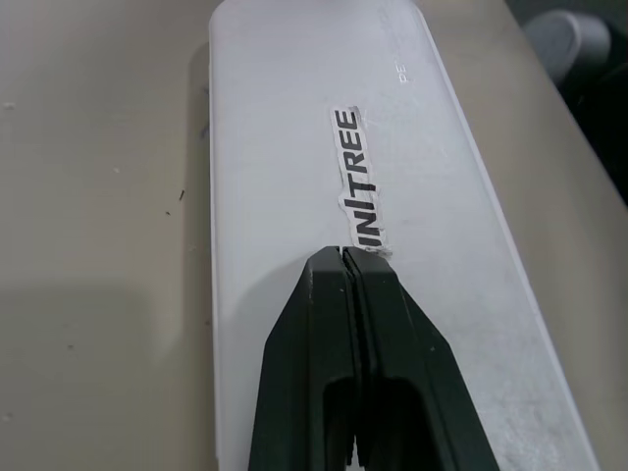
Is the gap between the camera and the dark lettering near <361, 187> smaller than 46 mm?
No.
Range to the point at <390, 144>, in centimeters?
12 cm.
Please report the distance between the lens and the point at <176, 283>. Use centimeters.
11 cm.
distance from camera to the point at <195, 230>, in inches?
5 in.
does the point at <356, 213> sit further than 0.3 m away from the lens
No.
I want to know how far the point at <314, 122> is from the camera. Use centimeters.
12 cm.
